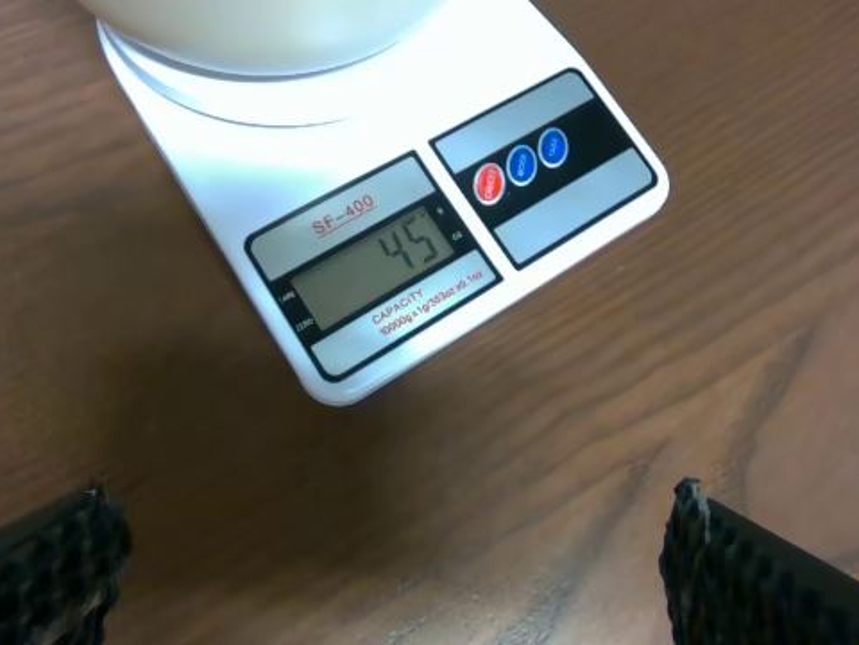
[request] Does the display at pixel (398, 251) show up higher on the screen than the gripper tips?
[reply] Yes.
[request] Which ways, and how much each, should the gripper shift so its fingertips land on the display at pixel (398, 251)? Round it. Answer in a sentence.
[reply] To land the fingertips on the display at pixel (398, 251), translate the gripper 0 inches to the right, 0 inches up and 4 inches forward.
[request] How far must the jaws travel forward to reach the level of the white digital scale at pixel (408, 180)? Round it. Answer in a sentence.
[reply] The forward offset of the white digital scale at pixel (408, 180) from the gripper's fingertips along the approach axis is 5 inches.
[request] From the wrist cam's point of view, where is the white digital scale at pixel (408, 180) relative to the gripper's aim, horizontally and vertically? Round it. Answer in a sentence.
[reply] Lining the jaws up with the white digital scale at pixel (408, 180) requires a translation of 0 inches to the right and 1 inch up.
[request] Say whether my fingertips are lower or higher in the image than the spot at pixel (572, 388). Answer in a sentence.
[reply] In the image, the fingertips appear lower than the spot at pixel (572, 388).
